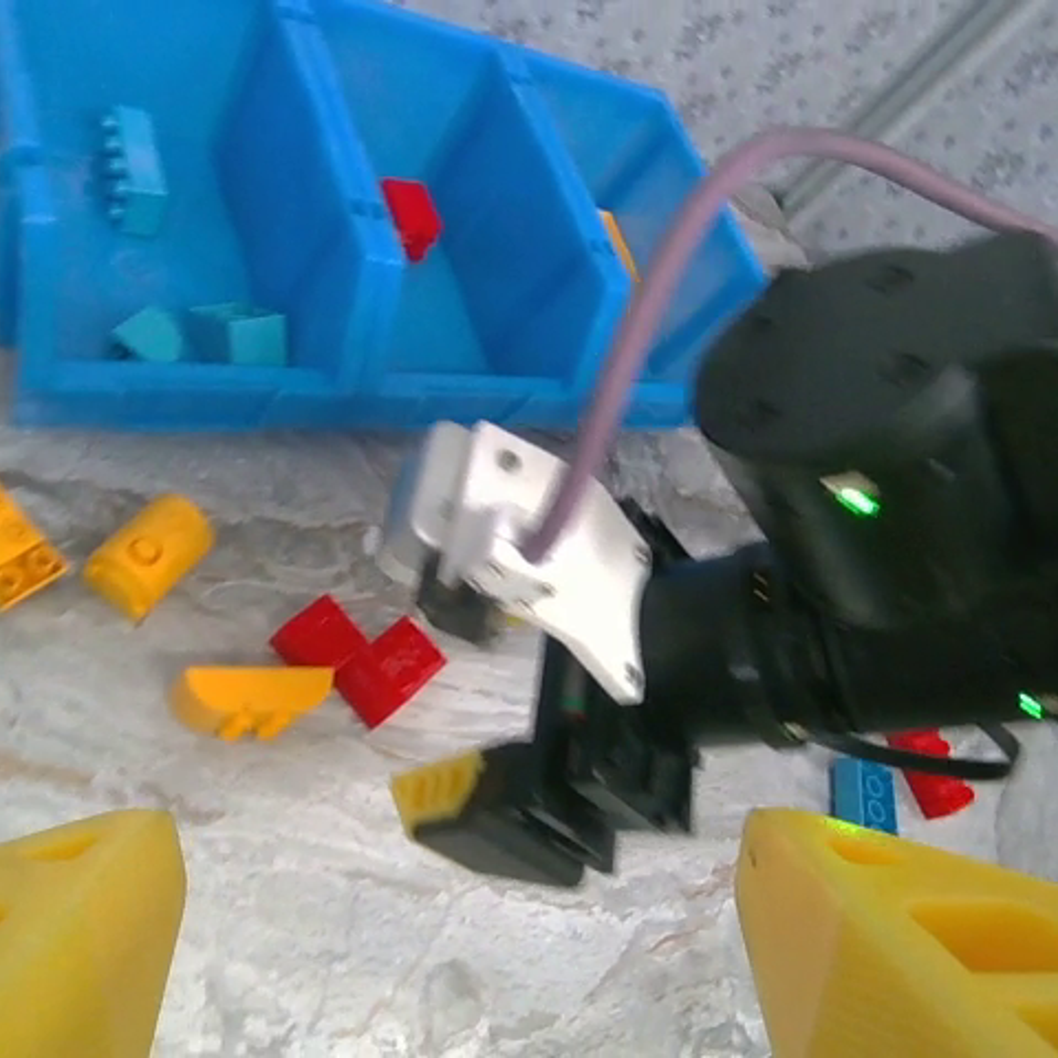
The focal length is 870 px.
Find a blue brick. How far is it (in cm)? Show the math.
Pixel: (865, 794)
Opposite edges: (832, 796), (893, 796)
Size in pixels = 893 - 832 = 61 px
True size ≈ 3.8 cm
Distance = focal length * true size / size in pixels = 870 * 3.8 / 61 = 54.2 cm
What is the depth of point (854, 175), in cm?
93.3
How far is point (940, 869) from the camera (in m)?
0.073
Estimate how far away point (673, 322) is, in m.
0.624
